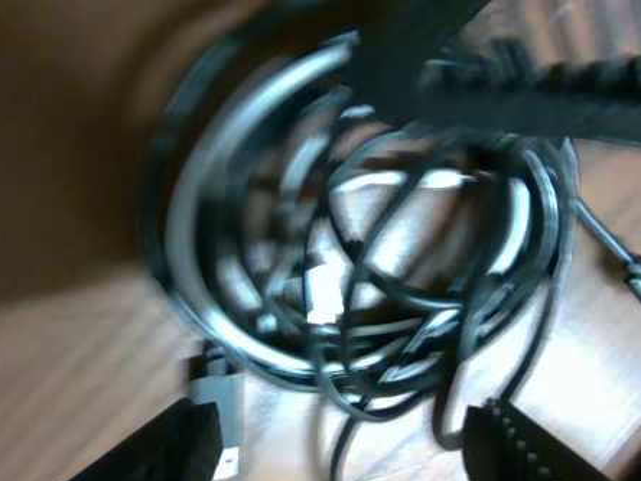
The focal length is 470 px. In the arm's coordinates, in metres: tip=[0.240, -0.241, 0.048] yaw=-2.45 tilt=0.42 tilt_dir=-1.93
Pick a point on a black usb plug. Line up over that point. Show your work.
Black usb plug: pixel (214, 376)
Going straight down, the gripper lands at: (278, 330)
Error right in the picture ≈ -0.019 m
Error up in the picture ≈ -0.014 m
Picture right, in the arm's axes = (cos(yaw), sin(yaw)) = (cos(-2.45), sin(-2.45)) = (-0.770, -0.638)
Picture up, in the arm's axes = (-sin(yaw), cos(yaw)) = (0.638, -0.770)
Move = error right · picture right + error up · picture up = -0.019 · (-0.770, -0.638) + (-0.014) · (0.638, -0.770) = (0.006, 0.023) m
New position = tip + move = (0.240, -0.241) + (0.006, 0.023) = (0.246, -0.218) m
Length of the move = √(0.006² + 0.023²) = 0.024 m
Lined up before moving (within 0.02 m)? 0.024 ≥ 0.02, so no
